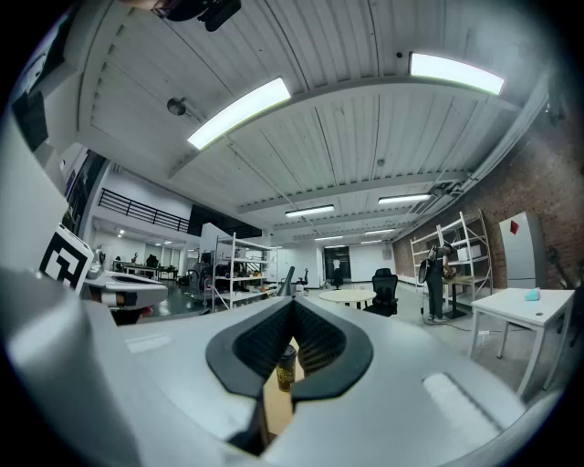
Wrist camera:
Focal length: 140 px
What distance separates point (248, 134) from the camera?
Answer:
150.7 centimetres
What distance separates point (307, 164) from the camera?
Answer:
212.5 centimetres
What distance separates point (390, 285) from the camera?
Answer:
208.1 centimetres
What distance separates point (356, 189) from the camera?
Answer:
252.9 centimetres
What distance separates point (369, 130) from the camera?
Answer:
141.8 centimetres
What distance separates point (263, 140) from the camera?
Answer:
163.4 centimetres
